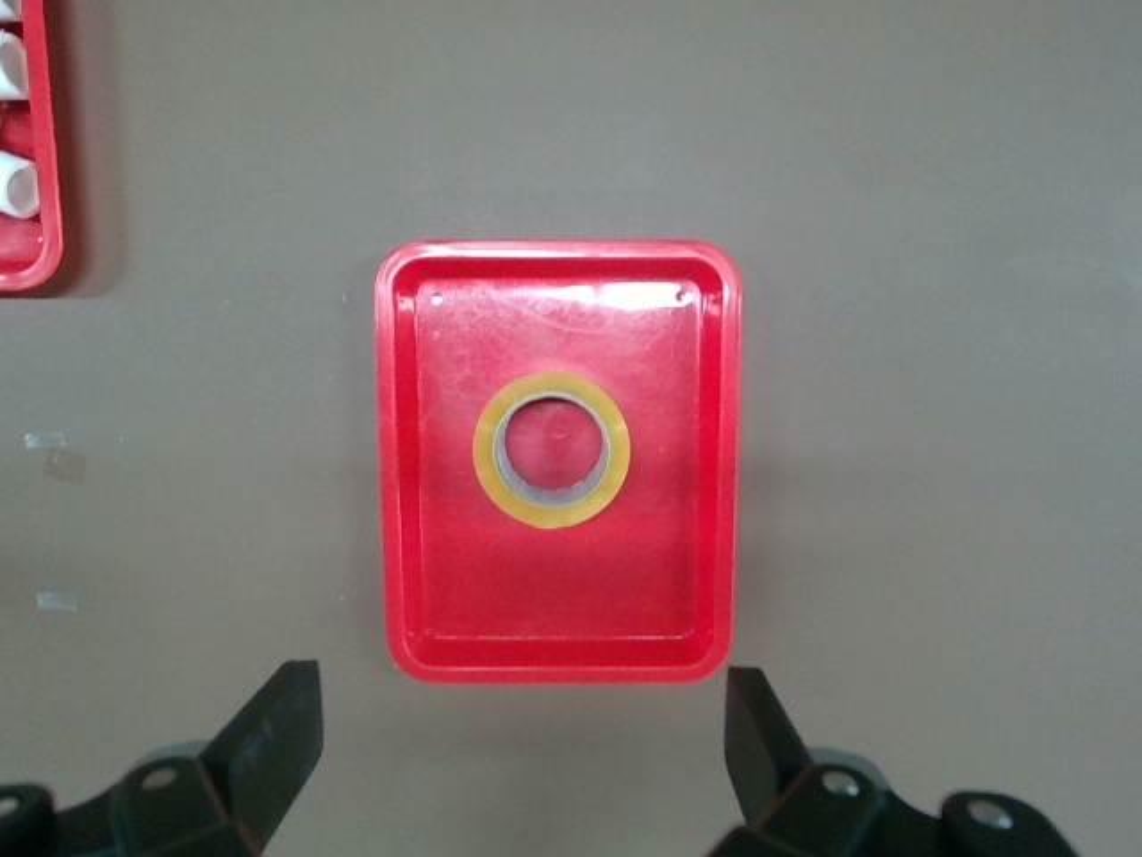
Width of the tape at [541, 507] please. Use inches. 4.3 inches
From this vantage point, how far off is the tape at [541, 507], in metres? 0.493 metres
